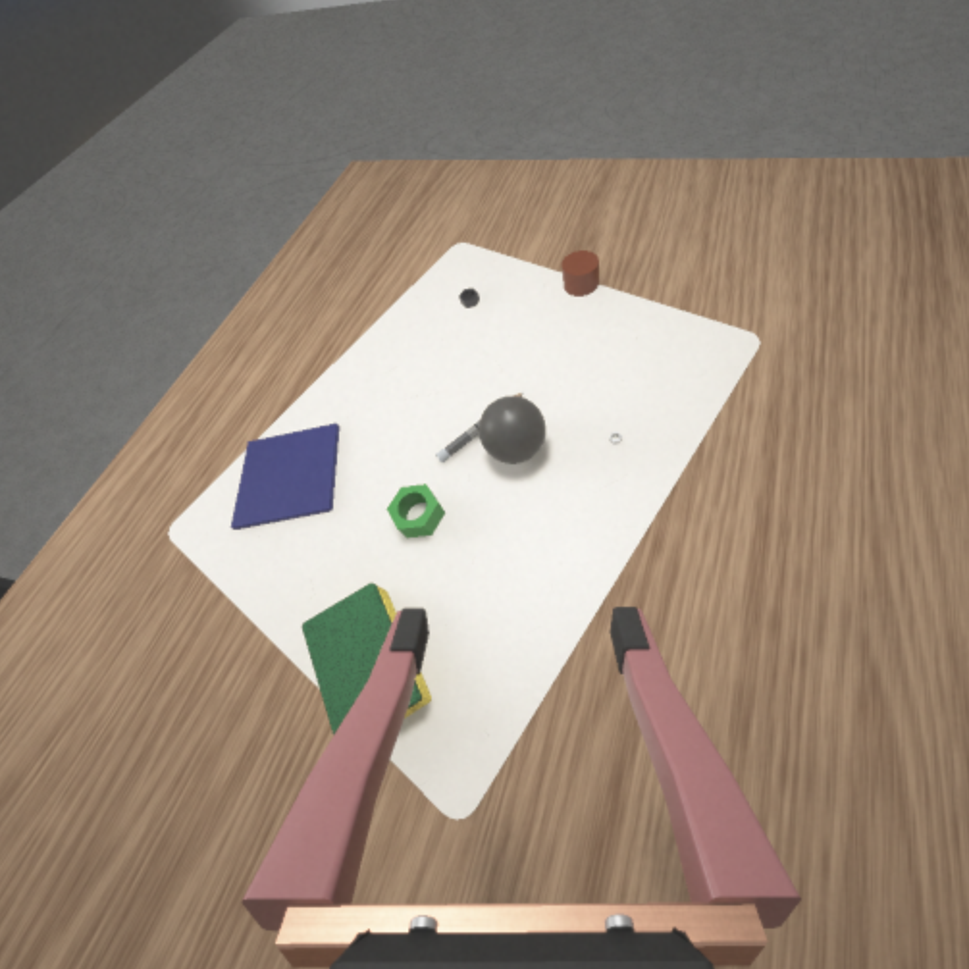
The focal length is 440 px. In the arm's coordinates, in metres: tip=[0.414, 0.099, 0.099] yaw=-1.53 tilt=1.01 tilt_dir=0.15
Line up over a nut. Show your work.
Nut: pixel (407, 503)
Spot straight below the gripper: (560, 667)
Offset right in the picture ~ -0.124 m
Offset up in the picture ~ 0.132 m
Picture right, in the arm's axes = (cos(yaw), sin(yaw)) = (cos(-1.53), sin(-1.53)) = (0.041, -0.999)
Picture up, in the arm's axes = (-sin(yaw), cos(yaw)) = (0.999, 0.041)
Move = offset right * picture right + offset up * picture up = -0.124 * (0.041, -0.999) + 0.132 * (0.999, 0.041) = (0.127, 0.129) m
Goal = tip + move = (0.414, 0.099) + (0.127, 0.129) = (0.541, 0.228) m
Length of the move = sqrt(0.127**2 + 0.129**2) = 0.181 m
Lined up already (within 0.02 m)? 0.181 >= 0.02, so no
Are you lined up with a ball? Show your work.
Ball: pixel (511, 430)
Spot straight below the gripper: (560, 667)
Offset right in the picture ~ -0.026 m
Offset up in the picture ~ 0.166 m
Picture right, in the arm's axes = (cos(yaw), sin(yaw)) = (cos(-1.53), sin(-1.53)) = (0.041, -0.999)
Picture up, in the arm's axes = (-sin(yaw), cos(yaw)) = (0.999, 0.041)
Move = offset right * picture right + offset up * picture up = -0.026 * (0.041, -0.999) + 0.166 * (0.999, 0.041) = (0.165, 0.033) m
Goal = tip + move = (0.414, 0.099) + (0.165, 0.033) = (0.579, 0.132) m
Length of the move = sqrt(0.165**2 + 0.033**2) = 0.168 m
Lined up (within 0.02 m)? 0.168 >= 0.02, so no
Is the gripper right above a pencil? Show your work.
Pencil: pixel (461, 442)
Spot straight below the gripper: (560, 667)
Offset right in the picture ~ -0.079 m
Offset up in the picture ~ 0.189 m
Picture right, in the arm's axes = (cos(yaw), sin(yaw)) = (cos(-1.53), sin(-1.53)) = (0.041, -0.999)
Picture up, in the arm's axes = (-sin(yaw), cos(yaw)) = (0.999, 0.041)
Move = offset right * picture right + offset up * picture up = -0.079 * (0.041, -0.999) + 0.189 * (0.999, 0.041) = (0.186, 0.087) m
Goal = tip + move = (0.414, 0.099) + (0.186, 0.087) = (0.600, 0.186) m
Length of the move = sqrt(0.186**2 + 0.087**2) = 0.205 m
Lined up (within 0.02 m)? 0.205 >= 0.02, so no
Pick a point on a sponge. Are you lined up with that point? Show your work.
Sponge: pixel (353, 650)
Spot straight below the gripper: (560, 667)
Offset right in the picture ~ -0.142 m
Offset up in the picture ~ 0.012 m
Picture right, in the arm's axes = (cos(yaw), sin(yaw)) = (cos(-1.53), sin(-1.53)) = (0.041, -0.999)
Picture up, in the arm's axes = (-sin(yaw), cos(yaw)) = (0.999, 0.041)
Move = offset right * picture right + offset up * picture up = -0.142 * (0.041, -0.999) + 0.012 * (0.999, 0.041) = (0.006, 0.142) m
Goal = tip + move = (0.414, 0.099) + (0.006, 0.142) = (0.420, 0.241) m
Length of the move = sqrt(0.006**2 + 0.142**2) = 0.142 m
Lined up (within 0.02 m)? 0.142 >= 0.02, so no
